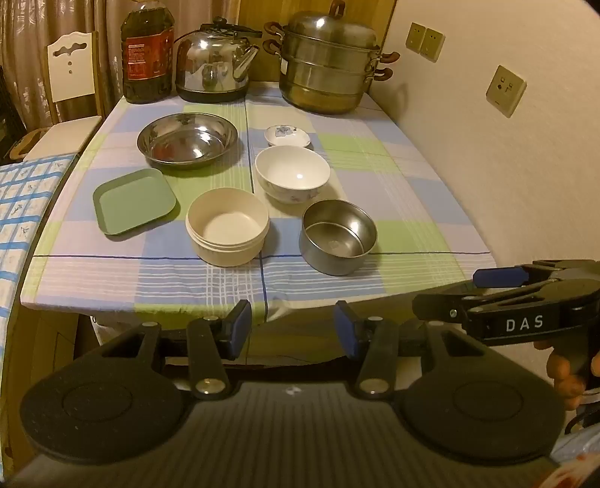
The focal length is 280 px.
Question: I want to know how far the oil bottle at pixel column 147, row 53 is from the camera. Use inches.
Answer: 21.6 in

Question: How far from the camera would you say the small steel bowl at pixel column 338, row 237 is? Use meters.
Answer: 0.448 m

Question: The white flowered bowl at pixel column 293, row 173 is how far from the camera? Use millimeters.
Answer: 489 mm

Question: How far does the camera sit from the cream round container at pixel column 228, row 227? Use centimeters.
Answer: 42.9 cm

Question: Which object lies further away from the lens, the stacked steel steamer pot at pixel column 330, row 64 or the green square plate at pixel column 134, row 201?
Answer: the stacked steel steamer pot

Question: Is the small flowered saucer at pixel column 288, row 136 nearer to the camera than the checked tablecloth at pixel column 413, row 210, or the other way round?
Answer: the checked tablecloth

